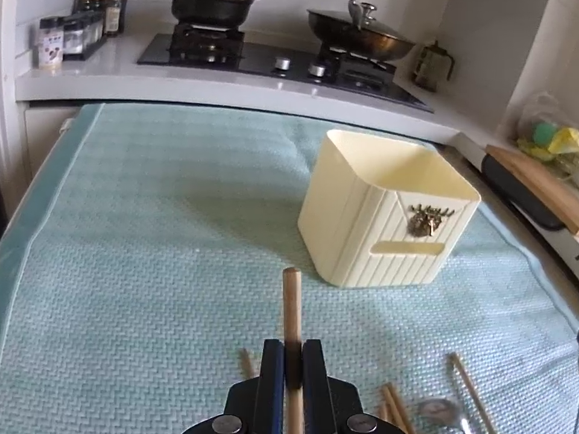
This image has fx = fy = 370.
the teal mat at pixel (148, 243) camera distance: 15 inches
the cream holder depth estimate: 13 inches
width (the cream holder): 7 inches
